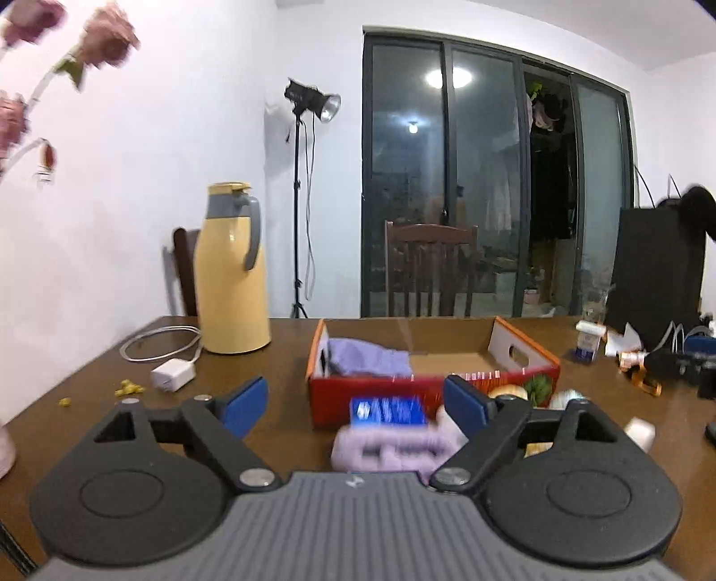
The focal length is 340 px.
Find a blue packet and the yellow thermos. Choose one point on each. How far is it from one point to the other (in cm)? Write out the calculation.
Blue packet: pixel (387, 411), depth: about 31.2 cm
Yellow thermos: pixel (231, 268), depth: about 53.5 cm
Offset in the image plane: about 28.9 cm
Depth offset = 53.5 - 31.2 = 22.3 cm
Straight-line distance = sqrt(offset in the image plane^2 + depth offset^2) = sqrt(28.9^2 + 22.3^2) = 36.5 cm
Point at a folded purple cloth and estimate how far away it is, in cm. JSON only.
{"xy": [369, 362], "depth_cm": 50.0}
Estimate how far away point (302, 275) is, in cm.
202.5
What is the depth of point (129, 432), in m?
0.08
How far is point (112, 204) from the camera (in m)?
0.55
